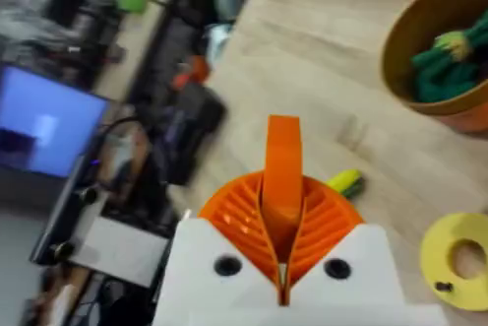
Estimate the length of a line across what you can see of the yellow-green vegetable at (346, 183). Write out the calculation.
True span ≈ 4.0 cm
Opposite edges: (340, 172), (354, 197)
Span in pixels = √((354 - 340)² + (197 - 172)²) = 29 px
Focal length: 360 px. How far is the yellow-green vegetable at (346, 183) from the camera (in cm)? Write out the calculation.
Distance = focal length × true span / span in pixels = 360 × 4.0 / 29 = 49.7 cm
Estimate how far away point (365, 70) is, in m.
0.546
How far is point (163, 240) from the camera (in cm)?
42.4
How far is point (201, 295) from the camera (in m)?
0.111
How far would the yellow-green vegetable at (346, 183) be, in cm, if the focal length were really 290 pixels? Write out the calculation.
Distance = focal length × true span / span in pixels = 290 × 4.0 / 29 = 40.0 cm
